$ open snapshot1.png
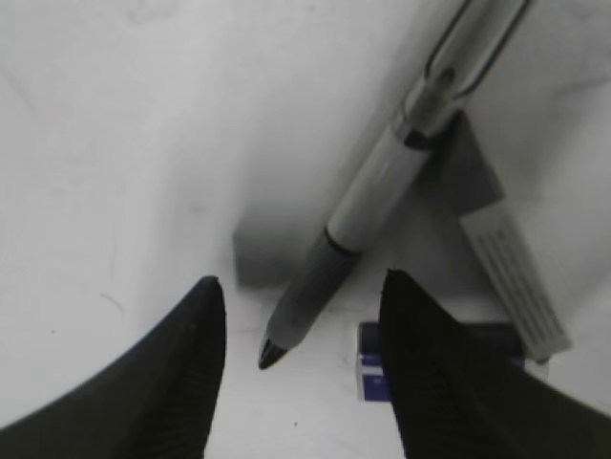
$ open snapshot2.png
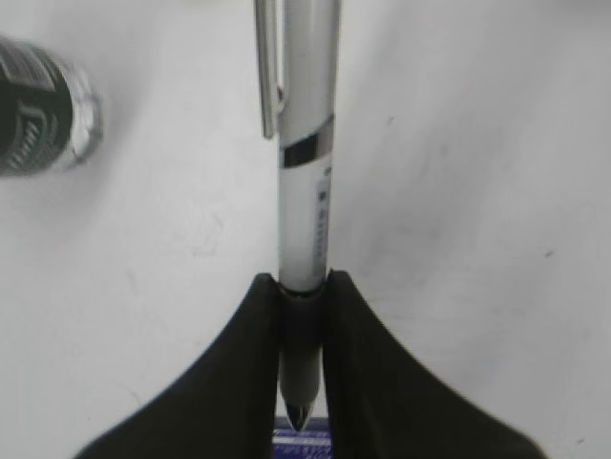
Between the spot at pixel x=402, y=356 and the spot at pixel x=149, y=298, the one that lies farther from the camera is the spot at pixel x=149, y=298.
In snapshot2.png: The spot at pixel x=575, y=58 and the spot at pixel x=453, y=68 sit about 0.060 meters from each other.
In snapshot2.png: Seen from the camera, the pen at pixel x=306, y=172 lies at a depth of 0.101 meters.
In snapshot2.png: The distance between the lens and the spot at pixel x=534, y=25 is 0.230 meters.
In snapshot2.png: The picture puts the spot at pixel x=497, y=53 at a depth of 0.233 meters.
